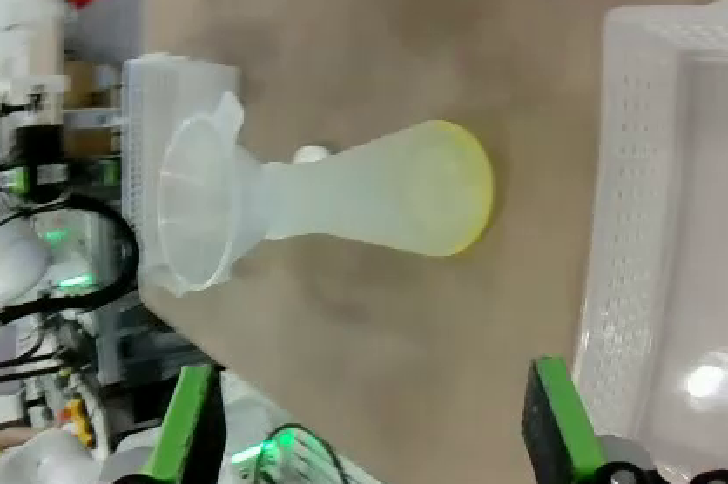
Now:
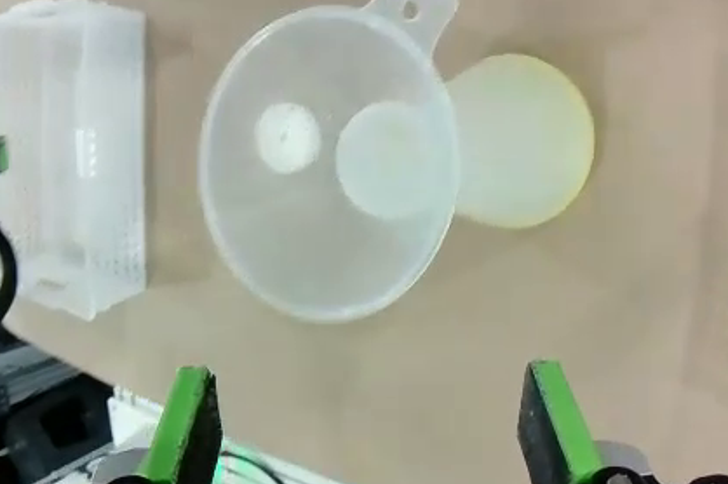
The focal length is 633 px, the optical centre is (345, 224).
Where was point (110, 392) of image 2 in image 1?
hidden
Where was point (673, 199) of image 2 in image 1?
[555, 242]
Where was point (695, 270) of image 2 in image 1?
[571, 304]
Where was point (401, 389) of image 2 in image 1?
[377, 374]
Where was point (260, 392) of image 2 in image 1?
[294, 367]
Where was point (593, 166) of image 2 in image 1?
[500, 210]
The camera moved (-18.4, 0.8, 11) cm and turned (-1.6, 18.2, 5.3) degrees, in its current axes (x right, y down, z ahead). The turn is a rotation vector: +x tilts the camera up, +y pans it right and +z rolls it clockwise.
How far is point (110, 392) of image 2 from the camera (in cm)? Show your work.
Same point in image 1: hidden, so can't triangulate
Depth ~ 218.9 cm
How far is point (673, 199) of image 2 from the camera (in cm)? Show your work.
Same point in image 1: (555, 242)
Lens distortion: too large to triangulate
Depth ~ 33.4 cm
